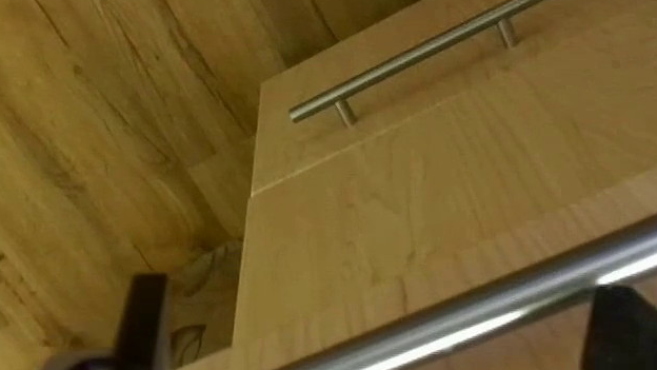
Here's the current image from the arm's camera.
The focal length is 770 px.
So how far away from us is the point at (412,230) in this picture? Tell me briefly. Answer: The range from the camera to the point at (412,230) is 41.6cm.
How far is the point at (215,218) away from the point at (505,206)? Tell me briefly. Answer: From the point at (215,218) to the point at (505,206) it is 68.2cm.
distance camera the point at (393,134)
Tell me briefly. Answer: The range from the camera to the point at (393,134) is 54.1cm.
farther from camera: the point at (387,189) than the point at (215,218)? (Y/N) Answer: N
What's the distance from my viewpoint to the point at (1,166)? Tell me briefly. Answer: The point at (1,166) appears at a camera distance of 98.3cm.
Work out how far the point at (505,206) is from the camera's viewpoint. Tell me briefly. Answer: The distance between the lens and the point at (505,206) is 39.3cm.
